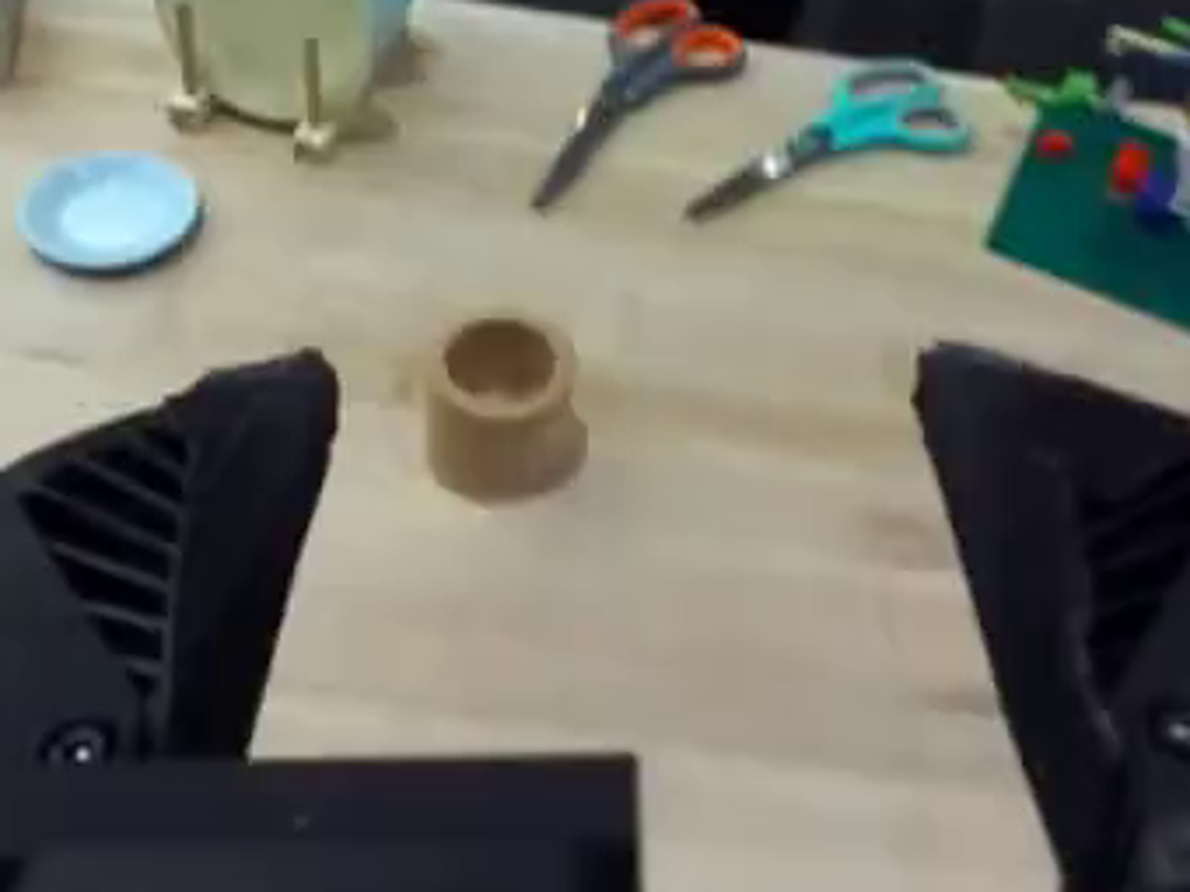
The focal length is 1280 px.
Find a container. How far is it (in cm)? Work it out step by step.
Pixel: (502, 407)
Opposite edges: (499, 316), (508, 497)
Apparent span = √((508 − 499)² + (497 − 316)²) = 181 px
Real span ≈ 7.3 cm
Distance from the camera = focal length × real span ÷ apparent span = 1280 × 7.3 ÷ 181 = 51.6 cm
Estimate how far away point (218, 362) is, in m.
0.56
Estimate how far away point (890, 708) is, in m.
0.48
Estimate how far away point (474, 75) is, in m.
0.72
